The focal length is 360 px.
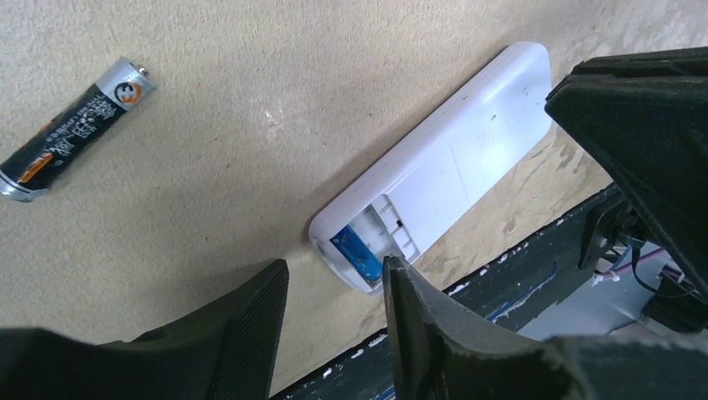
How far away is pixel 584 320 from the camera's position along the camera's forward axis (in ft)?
1.508

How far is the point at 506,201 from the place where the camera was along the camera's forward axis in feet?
0.756

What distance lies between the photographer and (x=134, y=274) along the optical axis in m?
0.117

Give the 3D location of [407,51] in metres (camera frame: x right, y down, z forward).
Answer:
(0.018, -0.058, 0.137)

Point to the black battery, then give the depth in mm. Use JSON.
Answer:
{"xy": [75, 129], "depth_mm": 83}

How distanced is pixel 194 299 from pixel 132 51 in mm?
87

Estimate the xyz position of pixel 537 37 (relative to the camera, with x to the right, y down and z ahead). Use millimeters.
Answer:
(88, -82, 175)

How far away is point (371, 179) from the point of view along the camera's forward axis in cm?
14.4

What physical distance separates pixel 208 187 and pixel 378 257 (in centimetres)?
7.9

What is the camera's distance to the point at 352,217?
0.469 feet

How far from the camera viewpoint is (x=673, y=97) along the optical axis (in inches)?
3.55

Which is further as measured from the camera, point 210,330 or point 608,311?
point 608,311

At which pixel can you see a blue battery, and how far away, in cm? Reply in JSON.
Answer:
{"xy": [357, 254], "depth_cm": 15.2}

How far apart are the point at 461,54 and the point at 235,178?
0.107 meters

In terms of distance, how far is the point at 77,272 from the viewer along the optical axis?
0.107 m

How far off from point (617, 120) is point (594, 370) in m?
0.097

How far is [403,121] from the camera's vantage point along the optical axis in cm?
15.2

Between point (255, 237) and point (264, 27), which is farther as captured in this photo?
point (255, 237)

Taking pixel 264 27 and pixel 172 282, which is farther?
pixel 172 282
